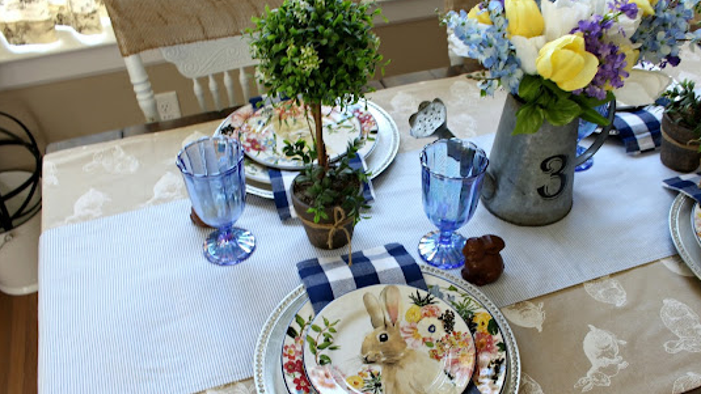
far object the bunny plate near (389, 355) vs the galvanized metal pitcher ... the galvanized metal pitcher
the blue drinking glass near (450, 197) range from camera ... 42 inches
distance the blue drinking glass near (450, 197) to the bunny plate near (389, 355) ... 9 inches
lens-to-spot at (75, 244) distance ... 46 inches
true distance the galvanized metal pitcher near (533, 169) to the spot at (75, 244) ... 27 inches
